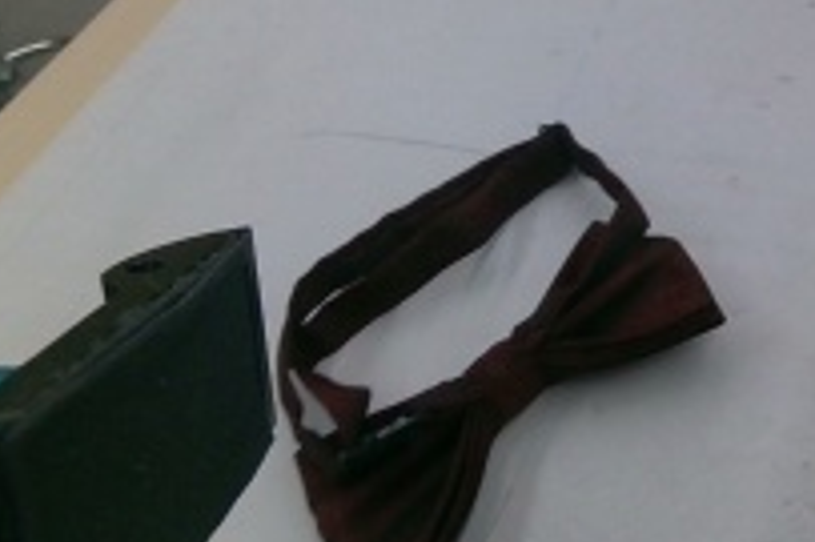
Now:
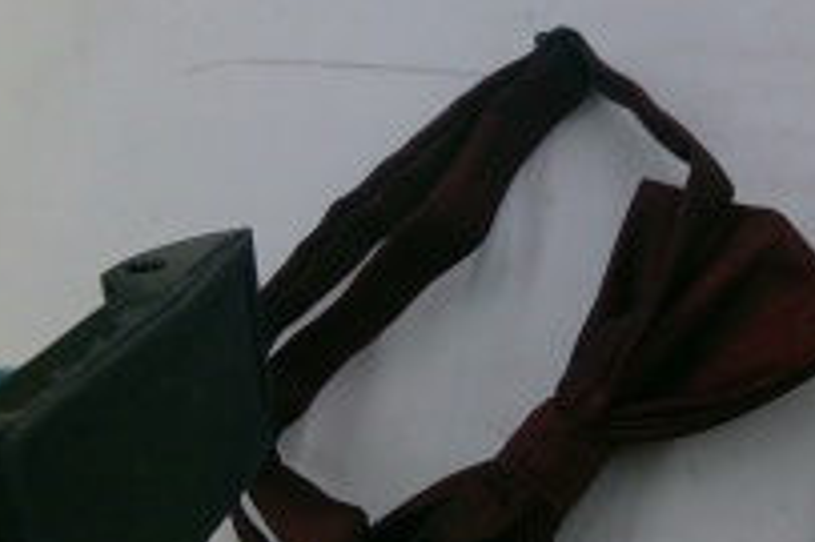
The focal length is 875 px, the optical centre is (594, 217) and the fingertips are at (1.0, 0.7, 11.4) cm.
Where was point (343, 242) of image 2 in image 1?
[387, 240]
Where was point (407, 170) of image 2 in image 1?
[439, 201]
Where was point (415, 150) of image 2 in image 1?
[447, 189]
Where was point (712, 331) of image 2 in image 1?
[620, 307]
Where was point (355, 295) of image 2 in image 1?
[390, 270]
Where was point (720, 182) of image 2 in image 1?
[640, 216]
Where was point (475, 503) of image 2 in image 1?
[444, 393]
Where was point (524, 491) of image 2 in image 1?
[479, 386]
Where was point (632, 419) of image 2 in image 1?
[559, 351]
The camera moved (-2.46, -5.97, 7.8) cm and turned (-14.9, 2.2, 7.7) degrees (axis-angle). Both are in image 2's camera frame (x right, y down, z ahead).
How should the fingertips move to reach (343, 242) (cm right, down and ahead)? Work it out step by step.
Same point in image 1: (387, 240)
Lens distortion: small
Without the rotation = (387, 240) rotated by (14.9, -2.2, -7.7) degrees = (335, 40)
Shift in y = 40 - 242 = -202 px
Pixels from centre = 40 - 217 = -177 px
Depth = (focal length × move down - pixels from centre × move ahead) / shift = (875 × (-5.97) - (-177) × 7.8) / (-202) = (-5223.75 - (-1380.6)) / (-202) = -3843.15 / (-202) = 19.0 cm
Right of the camera = (x - centre x) × depth / focal length = (343 - 594) × 19.0 / 875 = -5.5 cm
Down from the camera = (y - centre y) × depth / focal length = (242 - 217) × 19.0 / 875 = 0.5 cm
From the fingertips = (right, down, depth) - fingertips = (-5.5, 0.5, 19.0) - (1.0, 0.7, 11.4) = (-6.5, -0.2, 7.6) cm
Between the fingers? no
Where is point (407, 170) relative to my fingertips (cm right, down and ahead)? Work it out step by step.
Same point in image 1: (439, 201)
Lens distortion: small
Without the rotation = (439, 201) rotated by (14.9, -2.2, -7.7) degrees = (381, -9)
Shift in y = -9 - 170 = -179 px
Pixels from centre = -9 - 217 = -226 px
Depth = (focal length × move down - pixels from centre × move ahead) / shift = (875 × (-5.97) - (-226) × 7.8) / (-179) = (-5223.75 - (-1762.8)) / (-179) = -3460.95 / (-179) = 19.3 cm
Right of the camera = (x - centre x) × depth / focal length = (407 - 594) × 19.3 / 875 = -4.1 cm
Down from the camera = (y - centre y) × depth / focal length = (170 - 217) × 19.3 / 875 = -1.0 cm
From the fingertips = (right, down, depth) - fingertips = (-4.1, -1.0, 19.3) - (1.0, 0.7, 11.4) = (-5.1, -1.7, 7.9) cm
Between the fingers? no
